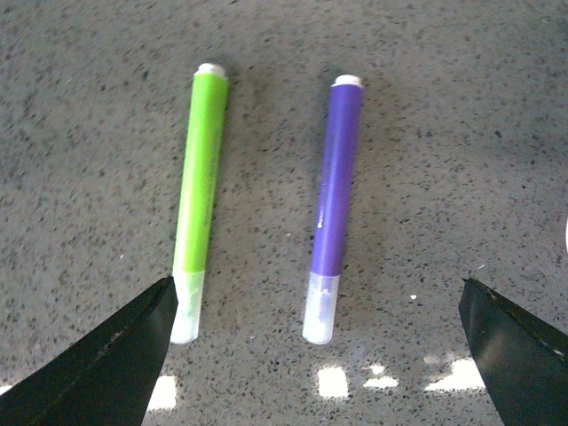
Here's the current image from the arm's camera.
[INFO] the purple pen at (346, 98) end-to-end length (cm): 13
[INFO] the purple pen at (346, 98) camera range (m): 0.17
